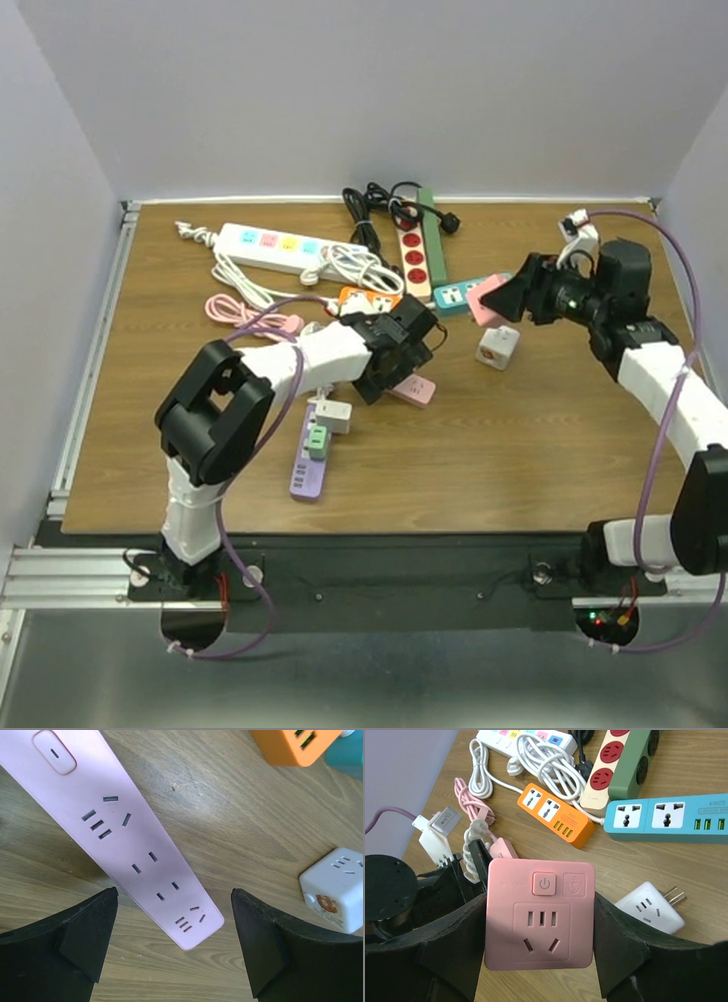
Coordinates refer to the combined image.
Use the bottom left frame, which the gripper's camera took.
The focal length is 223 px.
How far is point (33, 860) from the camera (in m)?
0.143
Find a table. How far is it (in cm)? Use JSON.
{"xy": [238, 815], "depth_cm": 18.1}
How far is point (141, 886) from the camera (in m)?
0.144
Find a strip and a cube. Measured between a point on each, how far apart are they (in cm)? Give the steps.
Strip: at (130, 837), depth ≈ 12.7 cm
Cube: at (335, 889), depth ≈ 20.2 cm
Difference in the image plane ≈ 17.4 cm
Depth difference = 20.2 − 12.7 = 7.5 cm
Distance = √(difference in the image plane² + depth difference²) = √(17.4² + 7.5²) = 18.9 cm
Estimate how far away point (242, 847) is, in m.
0.196
